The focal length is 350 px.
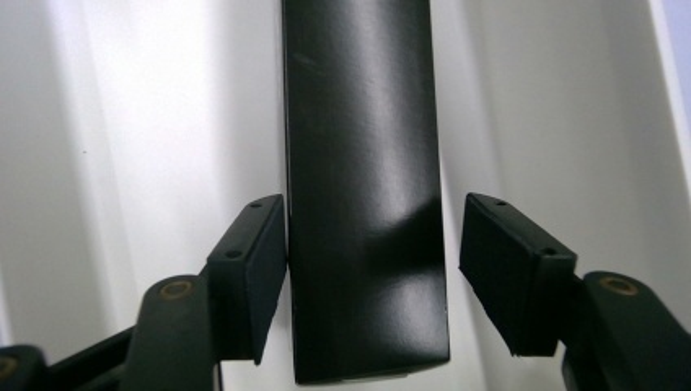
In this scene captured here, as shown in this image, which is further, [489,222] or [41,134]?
[41,134]

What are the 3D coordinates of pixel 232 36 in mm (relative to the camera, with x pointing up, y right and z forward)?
(71, -49, 156)

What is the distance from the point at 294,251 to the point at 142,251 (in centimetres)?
9.4

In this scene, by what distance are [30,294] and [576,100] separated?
204 mm

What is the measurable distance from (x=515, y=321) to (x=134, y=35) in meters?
0.17

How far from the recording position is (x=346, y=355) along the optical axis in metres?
0.08

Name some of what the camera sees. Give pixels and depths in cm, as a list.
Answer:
- black box [365, 162]: 8.9 cm

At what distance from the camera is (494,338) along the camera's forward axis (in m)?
0.17

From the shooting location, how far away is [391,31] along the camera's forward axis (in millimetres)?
92

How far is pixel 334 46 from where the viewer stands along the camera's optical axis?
0.09 meters

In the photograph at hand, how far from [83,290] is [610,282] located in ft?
0.55

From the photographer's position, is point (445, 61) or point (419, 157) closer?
point (419, 157)

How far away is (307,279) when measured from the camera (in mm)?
82

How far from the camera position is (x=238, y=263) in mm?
64

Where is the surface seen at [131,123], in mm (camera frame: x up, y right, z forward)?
(31, -88, 146)

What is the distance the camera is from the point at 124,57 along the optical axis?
147 mm

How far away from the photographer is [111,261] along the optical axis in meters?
0.14
